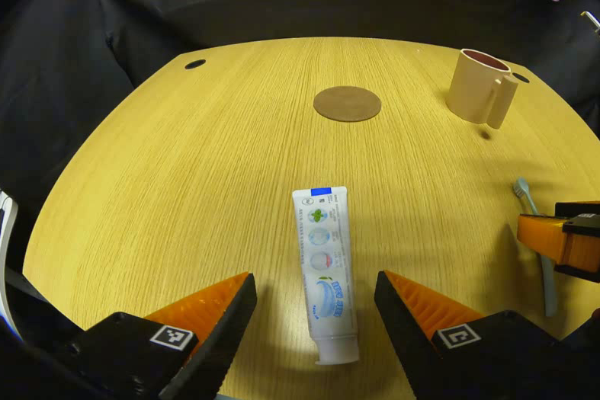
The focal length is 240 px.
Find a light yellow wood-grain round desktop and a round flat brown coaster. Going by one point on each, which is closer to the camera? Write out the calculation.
Light yellow wood-grain round desktop: pixel (199, 191), depth ≈ 21.4 cm
Round flat brown coaster: pixel (347, 104), depth ≈ 28.9 cm
Compare the depths: 21.4 < 28.9
Answer: light yellow wood-grain round desktop
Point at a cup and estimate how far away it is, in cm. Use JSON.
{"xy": [478, 88], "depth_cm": 22.8}
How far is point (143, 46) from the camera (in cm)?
47.0
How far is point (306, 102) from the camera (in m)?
0.296
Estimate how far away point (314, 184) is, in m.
0.214
